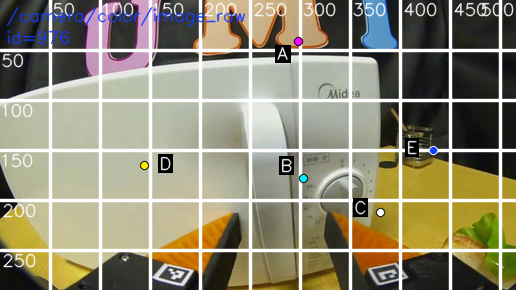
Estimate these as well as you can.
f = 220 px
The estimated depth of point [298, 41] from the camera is 0.462 m.
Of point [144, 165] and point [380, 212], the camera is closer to point [144, 165].
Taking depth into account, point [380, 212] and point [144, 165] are 0.339 m apart.
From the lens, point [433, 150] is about 0.641 m away.
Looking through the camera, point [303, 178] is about 0.141 m away.
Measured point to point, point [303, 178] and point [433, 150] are 0.811 m apart.
